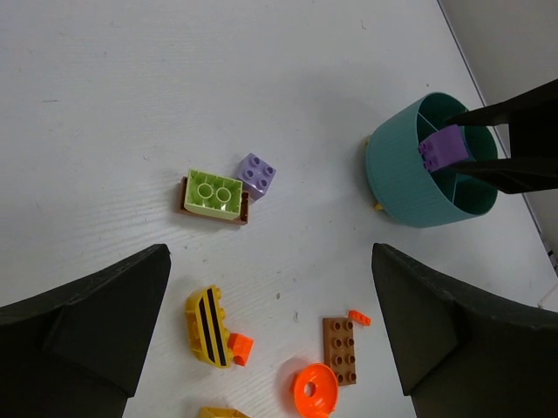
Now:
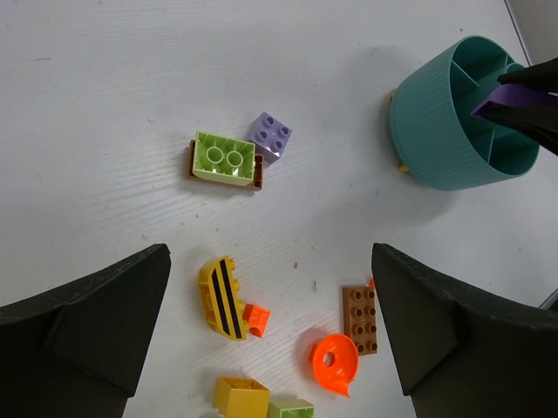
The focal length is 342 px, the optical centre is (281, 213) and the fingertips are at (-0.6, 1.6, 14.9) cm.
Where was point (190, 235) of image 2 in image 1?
[179, 265]
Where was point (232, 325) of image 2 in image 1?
[217, 352]
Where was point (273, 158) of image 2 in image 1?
[258, 195]
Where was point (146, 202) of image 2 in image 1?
[138, 233]
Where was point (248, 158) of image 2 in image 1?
[236, 194]
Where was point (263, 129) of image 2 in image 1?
[250, 168]
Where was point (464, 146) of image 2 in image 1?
[431, 187]
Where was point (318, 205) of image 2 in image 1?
[300, 240]
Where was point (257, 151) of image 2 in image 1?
[244, 188]
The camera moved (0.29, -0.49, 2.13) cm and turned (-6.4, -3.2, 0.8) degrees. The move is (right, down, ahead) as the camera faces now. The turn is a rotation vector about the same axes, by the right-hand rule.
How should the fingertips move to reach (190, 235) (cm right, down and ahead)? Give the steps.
Match in image 1: (179, 265)
Lens distortion: small, but there's too little parallax to triangulate reliably
Depth by eye ≈ 27.3 cm
Right of the camera = (x − centre x) × depth / focal length = (190 − 281) × 27.3 / 342 = -7.3 cm
Down from the camera = (y − centre y) × depth / focal length = (235 − 213) × 27.3 / 342 = 1.8 cm
From the fingertips = (right, down, depth) − fingertips = (-7.3, 1.8, 27.3) − (-0.6, 1.6, 14.9) = (-6.7, 0.2, 12.4) cm
Between the fingers? no
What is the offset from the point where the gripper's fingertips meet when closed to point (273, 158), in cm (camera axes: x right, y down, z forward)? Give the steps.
Match in image 1: (258, 195)
Lens distortion: small
Without the rotation = (258, 195) rotated by (6.4, 3.2, -0.8) degrees = (276, 157)
Disparity in x = 276 − 273 = 3 px, too small to triangulate
Depth by eye ≈ 30.6 cm
Right of the camera = (x − centre x) × depth / focal length = (273 − 281) × 30.6 / 342 = -0.7 cm
Down from the camera = (y − centre y) × depth / focal length = (158 − 213) × 30.6 / 342 = -4.9 cm
From the fingertips = (right, down, depth) − fingertips = (-0.7, -4.9, 30.6) − (-0.6, 1.6, 14.9) = (-0.1, -6.5, 15.7) cm
Between the fingers? no
